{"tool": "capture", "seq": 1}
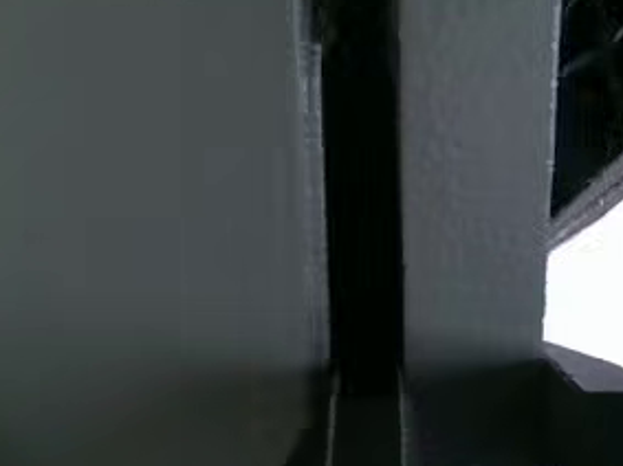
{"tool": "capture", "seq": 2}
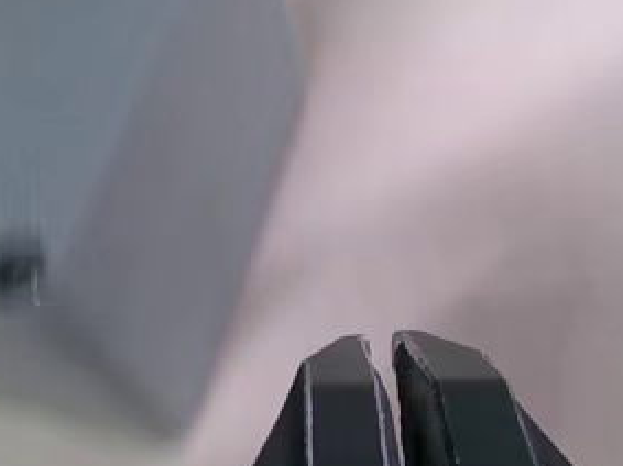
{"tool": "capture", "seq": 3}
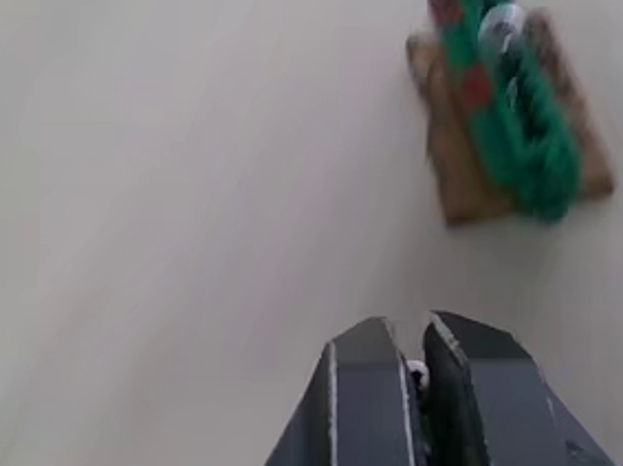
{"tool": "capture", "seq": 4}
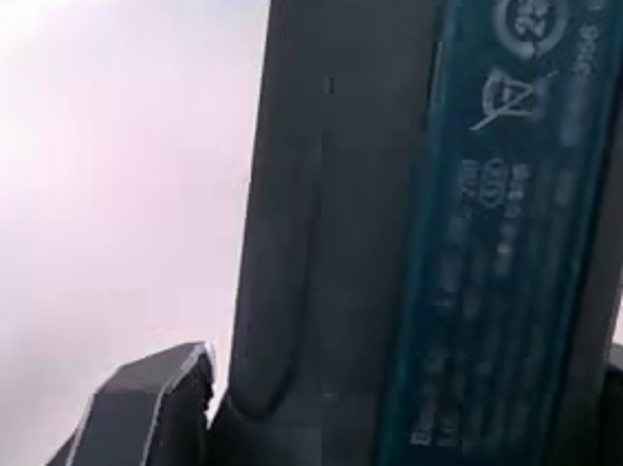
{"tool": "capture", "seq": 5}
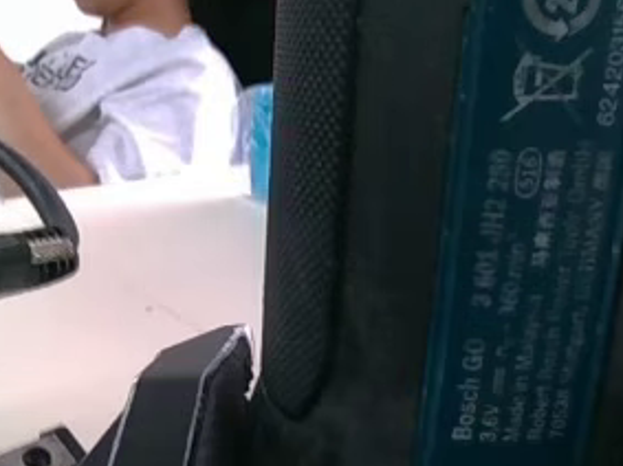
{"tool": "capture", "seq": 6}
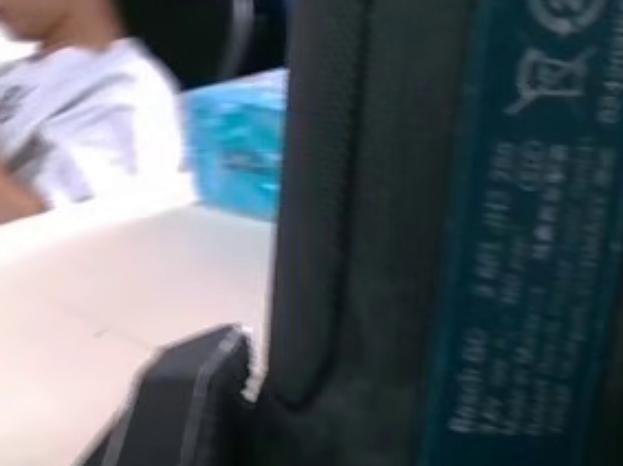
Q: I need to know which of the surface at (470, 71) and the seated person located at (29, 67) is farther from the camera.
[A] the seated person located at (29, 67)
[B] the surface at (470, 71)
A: A
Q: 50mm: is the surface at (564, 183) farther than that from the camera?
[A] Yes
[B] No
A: A
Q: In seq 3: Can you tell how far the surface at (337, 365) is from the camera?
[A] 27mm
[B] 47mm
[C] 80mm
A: C
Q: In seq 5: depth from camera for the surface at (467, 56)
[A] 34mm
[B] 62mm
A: B
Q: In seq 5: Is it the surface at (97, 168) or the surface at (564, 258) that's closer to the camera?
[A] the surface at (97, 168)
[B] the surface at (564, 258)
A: B
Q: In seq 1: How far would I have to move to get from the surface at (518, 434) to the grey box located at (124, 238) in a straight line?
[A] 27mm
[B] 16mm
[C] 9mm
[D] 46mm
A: D
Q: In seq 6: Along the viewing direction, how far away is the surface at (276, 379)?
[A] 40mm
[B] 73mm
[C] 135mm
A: B
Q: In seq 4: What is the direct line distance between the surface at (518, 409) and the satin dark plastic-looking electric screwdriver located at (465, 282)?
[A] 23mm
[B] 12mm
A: B
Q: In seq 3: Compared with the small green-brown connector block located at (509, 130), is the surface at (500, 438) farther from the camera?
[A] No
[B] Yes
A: A
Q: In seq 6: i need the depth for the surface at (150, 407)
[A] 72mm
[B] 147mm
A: A
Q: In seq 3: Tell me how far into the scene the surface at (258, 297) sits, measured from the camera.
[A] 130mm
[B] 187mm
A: A
